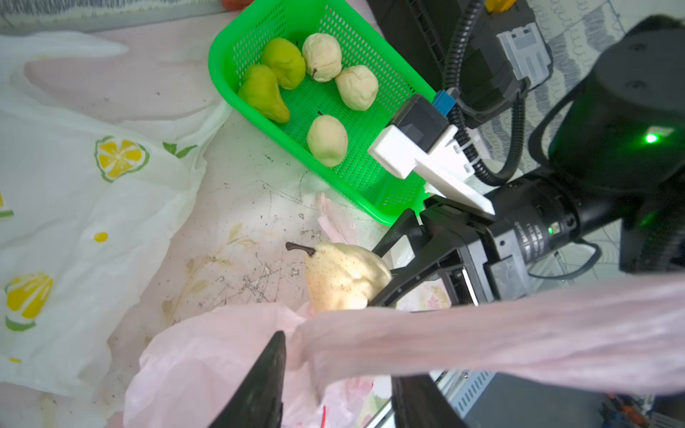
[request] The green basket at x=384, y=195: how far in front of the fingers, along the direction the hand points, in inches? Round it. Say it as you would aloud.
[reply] fifteen inches
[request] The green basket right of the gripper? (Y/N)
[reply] Y
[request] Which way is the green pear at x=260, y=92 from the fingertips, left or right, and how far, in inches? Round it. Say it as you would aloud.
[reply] left by five inches
